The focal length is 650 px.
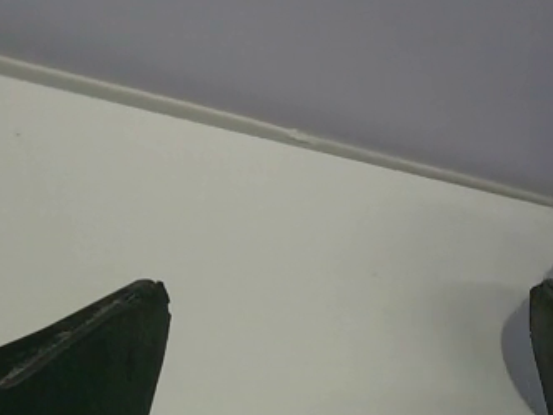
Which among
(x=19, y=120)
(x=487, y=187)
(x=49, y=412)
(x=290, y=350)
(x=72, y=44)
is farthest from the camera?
(x=487, y=187)

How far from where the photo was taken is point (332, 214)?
74.9 centimetres

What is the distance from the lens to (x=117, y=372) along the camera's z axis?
12.6cm

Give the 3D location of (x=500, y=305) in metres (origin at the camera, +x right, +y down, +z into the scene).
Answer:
(0.270, 0.119, 0.756)

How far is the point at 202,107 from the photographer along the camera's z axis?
2.624 feet

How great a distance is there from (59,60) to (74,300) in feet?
1.040

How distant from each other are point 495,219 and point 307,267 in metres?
0.365

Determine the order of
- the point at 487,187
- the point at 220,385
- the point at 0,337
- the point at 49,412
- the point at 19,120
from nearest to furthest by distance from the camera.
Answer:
the point at 49,412, the point at 0,337, the point at 220,385, the point at 19,120, the point at 487,187

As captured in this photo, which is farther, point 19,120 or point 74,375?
point 19,120

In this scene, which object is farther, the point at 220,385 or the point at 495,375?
the point at 495,375

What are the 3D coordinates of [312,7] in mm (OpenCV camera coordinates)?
(41, -221, 724)

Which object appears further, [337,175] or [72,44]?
[337,175]

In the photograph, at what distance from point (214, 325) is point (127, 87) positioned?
32.8 centimetres

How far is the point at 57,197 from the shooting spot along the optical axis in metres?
0.602

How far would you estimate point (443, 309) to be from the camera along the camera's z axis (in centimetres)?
71.0

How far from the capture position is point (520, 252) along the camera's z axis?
864mm

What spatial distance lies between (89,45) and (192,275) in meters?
0.294

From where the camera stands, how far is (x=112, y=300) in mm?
133

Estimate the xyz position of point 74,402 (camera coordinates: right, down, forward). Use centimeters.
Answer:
(-3.2, 3.1, 10.9)

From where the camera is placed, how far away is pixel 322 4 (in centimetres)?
72.1

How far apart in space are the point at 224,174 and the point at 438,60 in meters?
0.307

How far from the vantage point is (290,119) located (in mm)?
840

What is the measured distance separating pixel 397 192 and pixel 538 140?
0.854ft
